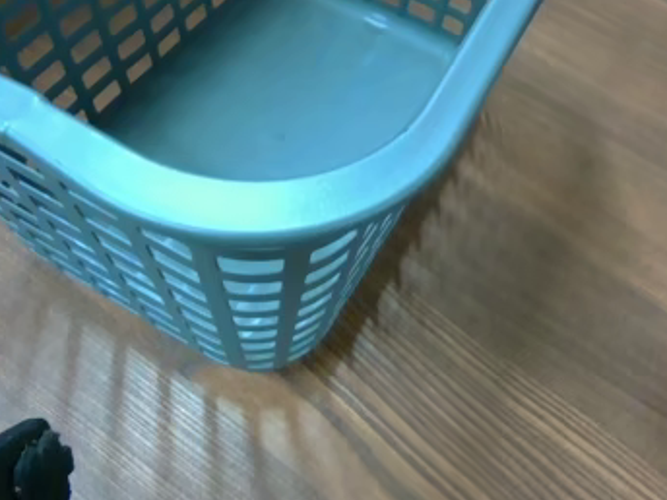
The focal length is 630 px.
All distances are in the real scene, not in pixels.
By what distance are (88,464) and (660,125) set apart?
22.00 inches

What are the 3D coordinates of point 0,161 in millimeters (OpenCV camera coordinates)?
(-128, -34, 251)

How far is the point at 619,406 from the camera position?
0.437 m

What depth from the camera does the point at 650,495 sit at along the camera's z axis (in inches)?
16.00

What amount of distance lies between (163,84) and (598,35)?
17.58 inches

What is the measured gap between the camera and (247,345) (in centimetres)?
33.8

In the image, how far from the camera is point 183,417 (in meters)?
0.416

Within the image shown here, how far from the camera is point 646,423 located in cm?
43.1

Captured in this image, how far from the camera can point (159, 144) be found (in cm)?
48.4

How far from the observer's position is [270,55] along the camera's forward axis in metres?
0.542

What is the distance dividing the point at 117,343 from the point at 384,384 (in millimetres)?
183

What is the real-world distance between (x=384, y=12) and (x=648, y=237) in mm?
309

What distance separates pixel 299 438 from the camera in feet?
1.354

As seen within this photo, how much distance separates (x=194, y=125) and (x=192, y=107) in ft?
0.058

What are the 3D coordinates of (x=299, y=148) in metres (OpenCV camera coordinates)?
(-0.026, -0.081, 0.499)

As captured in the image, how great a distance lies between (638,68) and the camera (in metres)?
0.621

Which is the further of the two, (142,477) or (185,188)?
(142,477)

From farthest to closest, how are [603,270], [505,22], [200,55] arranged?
[200,55] → [603,270] → [505,22]

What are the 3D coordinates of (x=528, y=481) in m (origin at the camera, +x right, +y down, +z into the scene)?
(0.128, 0.152, 0.407)

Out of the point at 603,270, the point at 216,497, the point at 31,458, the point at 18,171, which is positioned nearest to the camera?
the point at 31,458

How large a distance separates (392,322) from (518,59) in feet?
1.058

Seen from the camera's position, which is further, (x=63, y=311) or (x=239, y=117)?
(x=239, y=117)

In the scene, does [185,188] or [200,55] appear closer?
[185,188]
